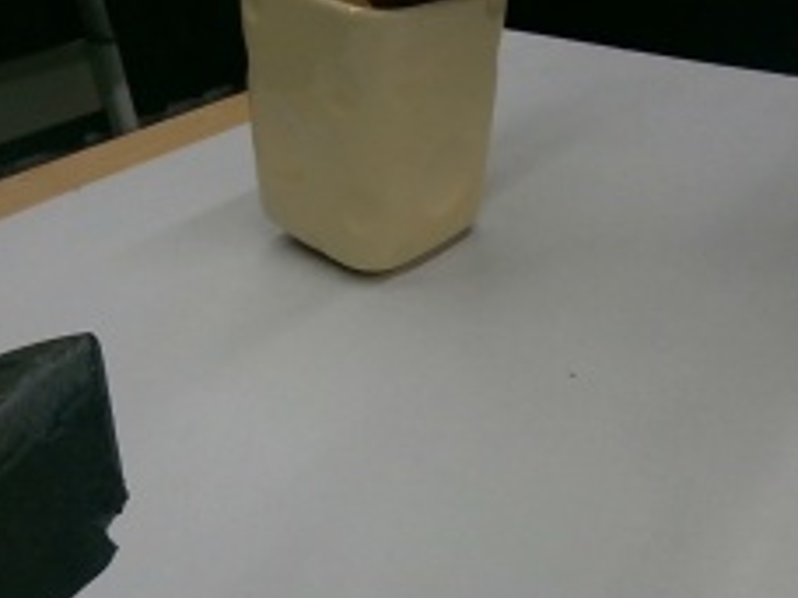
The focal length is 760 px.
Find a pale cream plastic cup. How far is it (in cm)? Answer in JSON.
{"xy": [372, 78], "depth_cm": 26.9}
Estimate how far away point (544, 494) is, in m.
0.230
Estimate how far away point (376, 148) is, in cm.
28.7
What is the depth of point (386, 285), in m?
0.326
